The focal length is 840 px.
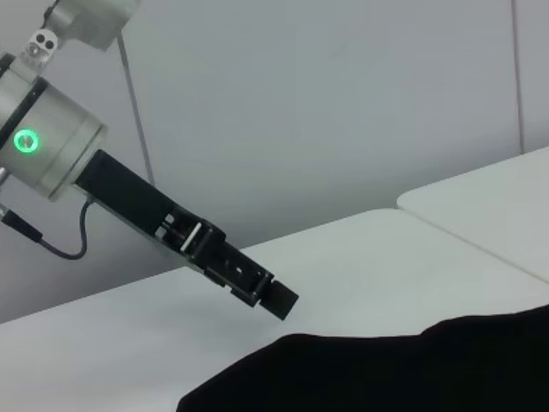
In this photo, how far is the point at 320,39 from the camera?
0.813m

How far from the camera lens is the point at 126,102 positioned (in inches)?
30.40

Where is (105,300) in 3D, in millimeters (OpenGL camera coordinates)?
(-148, -83, -739)

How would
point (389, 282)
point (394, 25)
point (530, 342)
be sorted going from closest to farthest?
point (530, 342), point (389, 282), point (394, 25)

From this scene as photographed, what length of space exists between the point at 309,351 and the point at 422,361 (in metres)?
0.079

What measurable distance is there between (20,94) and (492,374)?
32.2 centimetres

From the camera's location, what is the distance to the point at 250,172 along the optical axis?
838mm

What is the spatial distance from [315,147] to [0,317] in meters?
0.345

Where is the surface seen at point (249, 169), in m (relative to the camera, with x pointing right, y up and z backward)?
(-0.025, 0.036, -0.836)

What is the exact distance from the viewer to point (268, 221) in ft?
2.829

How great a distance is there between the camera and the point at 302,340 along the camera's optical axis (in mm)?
604

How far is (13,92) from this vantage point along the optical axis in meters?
0.452

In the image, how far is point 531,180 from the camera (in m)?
0.832

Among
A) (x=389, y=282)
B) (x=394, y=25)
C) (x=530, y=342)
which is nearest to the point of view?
(x=530, y=342)

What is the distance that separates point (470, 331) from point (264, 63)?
34.3 centimetres

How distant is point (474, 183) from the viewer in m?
0.851

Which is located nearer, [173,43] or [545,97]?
[173,43]

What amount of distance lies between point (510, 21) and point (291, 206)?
293mm

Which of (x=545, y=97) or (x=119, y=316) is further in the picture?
(x=545, y=97)

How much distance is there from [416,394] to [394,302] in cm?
13.8

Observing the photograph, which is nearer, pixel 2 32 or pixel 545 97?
pixel 2 32

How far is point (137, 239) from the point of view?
824mm

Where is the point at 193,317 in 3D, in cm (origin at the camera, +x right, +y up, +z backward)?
(-6.5, -9.0, -68.0)
